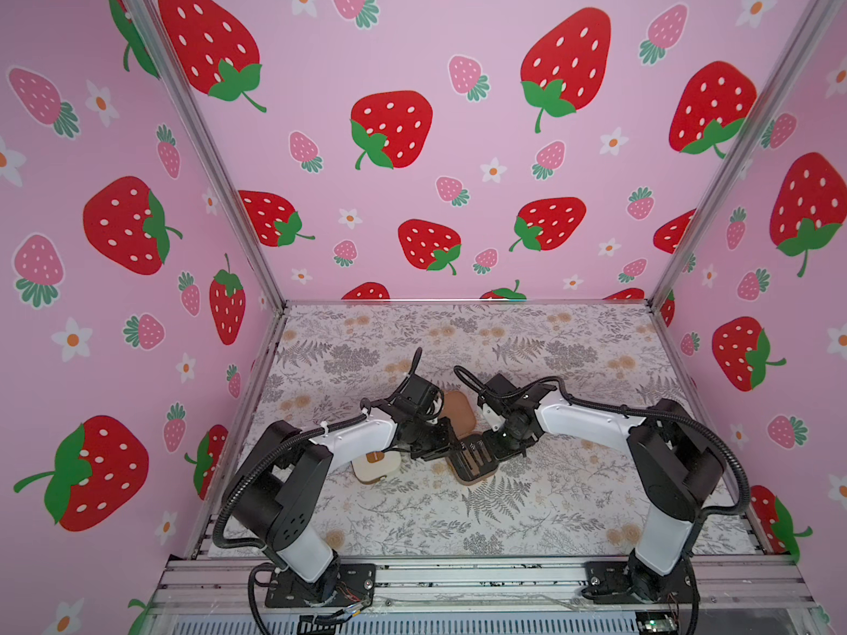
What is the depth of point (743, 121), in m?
0.865
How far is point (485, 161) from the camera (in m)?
0.935
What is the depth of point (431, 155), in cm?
92.5
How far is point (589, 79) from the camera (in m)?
0.807
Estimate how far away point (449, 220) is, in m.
1.055
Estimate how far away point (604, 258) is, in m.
1.147
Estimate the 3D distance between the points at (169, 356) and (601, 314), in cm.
112.2
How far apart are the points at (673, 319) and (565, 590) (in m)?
0.831
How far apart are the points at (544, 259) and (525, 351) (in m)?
0.273
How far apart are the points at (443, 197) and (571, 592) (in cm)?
91.1
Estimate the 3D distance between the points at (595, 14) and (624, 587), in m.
1.068
